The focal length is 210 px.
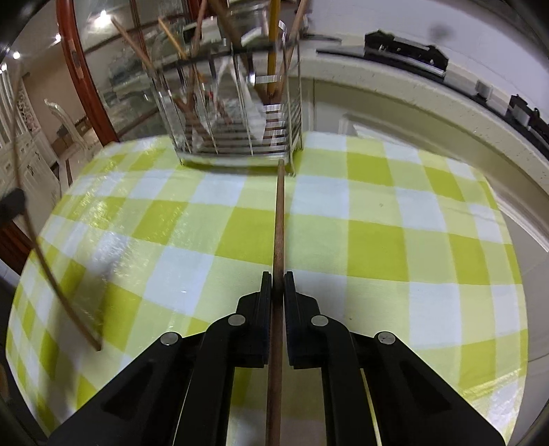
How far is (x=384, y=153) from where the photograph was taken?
0.253 metres

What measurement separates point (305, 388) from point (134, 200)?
0.284 m

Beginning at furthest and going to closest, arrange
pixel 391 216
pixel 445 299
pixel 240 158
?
pixel 240 158, pixel 391 216, pixel 445 299

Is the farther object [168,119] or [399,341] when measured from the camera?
[168,119]

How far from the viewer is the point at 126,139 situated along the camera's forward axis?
833 mm

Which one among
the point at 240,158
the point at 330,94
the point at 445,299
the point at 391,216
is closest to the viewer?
the point at 445,299

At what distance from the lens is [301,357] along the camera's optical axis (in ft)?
0.209

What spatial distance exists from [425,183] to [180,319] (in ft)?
0.980

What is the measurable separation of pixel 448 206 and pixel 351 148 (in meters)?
0.147

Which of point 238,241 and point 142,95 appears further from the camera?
point 142,95

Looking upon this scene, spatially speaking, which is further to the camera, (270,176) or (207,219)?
(270,176)

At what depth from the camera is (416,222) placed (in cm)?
18.2

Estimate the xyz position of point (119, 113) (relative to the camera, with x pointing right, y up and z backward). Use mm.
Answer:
(-1729, 1231, -1688)

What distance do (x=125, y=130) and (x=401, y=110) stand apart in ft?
3.680

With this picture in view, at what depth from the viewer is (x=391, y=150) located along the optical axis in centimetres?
25.7

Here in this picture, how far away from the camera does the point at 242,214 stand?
207 mm

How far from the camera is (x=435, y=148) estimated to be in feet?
0.900

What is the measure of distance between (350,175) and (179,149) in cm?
21.1

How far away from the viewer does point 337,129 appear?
38.9cm

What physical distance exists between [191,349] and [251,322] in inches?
1.04

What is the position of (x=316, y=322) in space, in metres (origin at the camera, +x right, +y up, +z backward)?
(0.016, -0.039, -0.077)

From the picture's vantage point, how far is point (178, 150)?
9.56 inches

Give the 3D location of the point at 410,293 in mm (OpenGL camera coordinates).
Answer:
(110, -57, -141)
